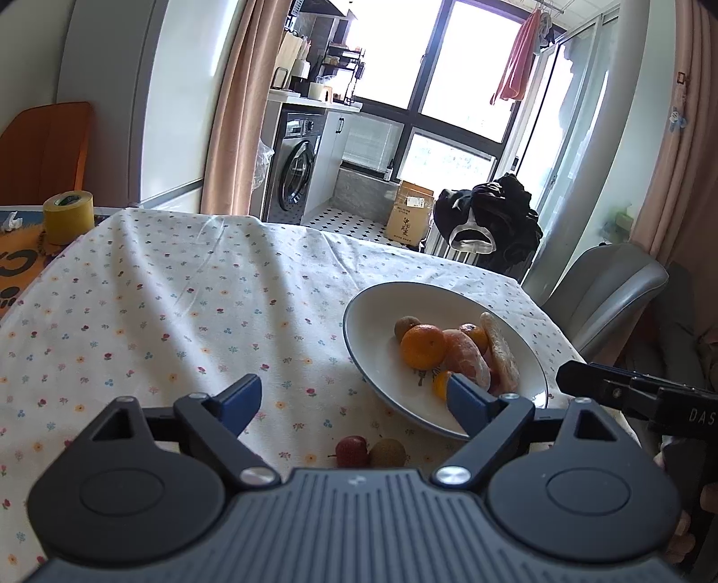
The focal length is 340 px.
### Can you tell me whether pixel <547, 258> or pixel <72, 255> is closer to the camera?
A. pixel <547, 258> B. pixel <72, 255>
B

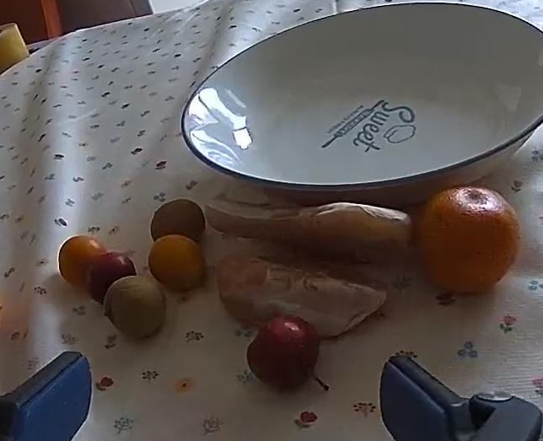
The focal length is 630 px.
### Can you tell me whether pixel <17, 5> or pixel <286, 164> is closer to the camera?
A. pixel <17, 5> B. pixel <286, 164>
B

